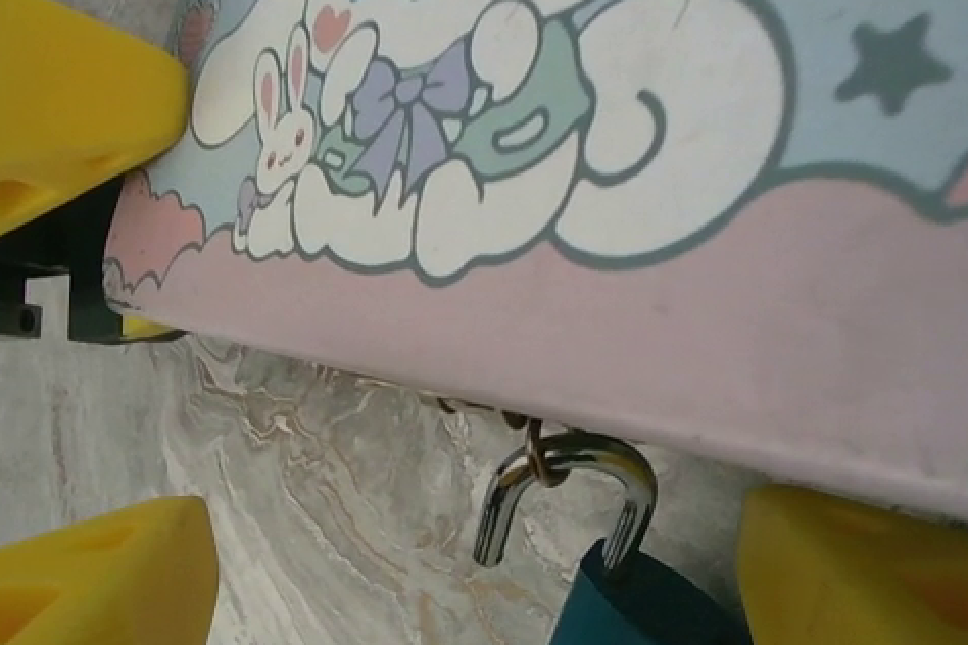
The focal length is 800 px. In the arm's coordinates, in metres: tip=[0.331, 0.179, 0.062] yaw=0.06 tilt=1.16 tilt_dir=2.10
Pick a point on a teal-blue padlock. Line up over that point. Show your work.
Teal-blue padlock: at (638, 639)
Spot straight below the gripper: (611, 546)
Gap right in the picture ≈ 0.005 m
Gap up in the picture ≈ -0.011 m
Picture right, in the arm's axes = (cos(yaw), sin(yaw)) = (cos(0.06), sin(0.06)) = (0.998, 0.060)
Picture up, in the arm's axes = (-sin(yaw), cos(yaw)) = (-0.060, 0.998)
Move = gap right * picture right + gap up * picture up = 0.005 * (0.998, 0.060) + (-0.011) * (-0.060, 0.998) = (0.006, -0.011) m
Target = tip + move = (0.331, 0.179) + (0.006, -0.011) = (0.337, 0.168) m
Distance to move = sqrt(0.006^2 + (-0.011)^2) = 0.013 m
Lined up before moving (within 0.02 m)? 0.013 < 0.02, so yes
